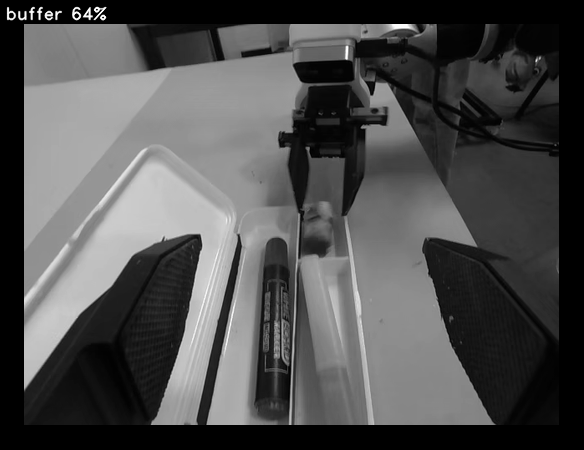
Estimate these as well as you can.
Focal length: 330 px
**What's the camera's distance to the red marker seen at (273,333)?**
18.8 centimetres

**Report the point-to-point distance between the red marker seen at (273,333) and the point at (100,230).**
10.9 centimetres

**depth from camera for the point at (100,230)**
16.8 centimetres

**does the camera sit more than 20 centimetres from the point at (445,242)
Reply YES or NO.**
NO

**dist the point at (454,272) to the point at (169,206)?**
18.0 centimetres

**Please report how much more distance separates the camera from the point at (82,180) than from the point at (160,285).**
32.8 centimetres

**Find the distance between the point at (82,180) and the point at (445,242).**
43.4 centimetres

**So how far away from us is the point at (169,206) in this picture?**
21.5 centimetres

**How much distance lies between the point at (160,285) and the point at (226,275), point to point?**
16.4 centimetres

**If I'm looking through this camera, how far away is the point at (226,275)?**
23.4 centimetres

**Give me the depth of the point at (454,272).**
8.5 centimetres

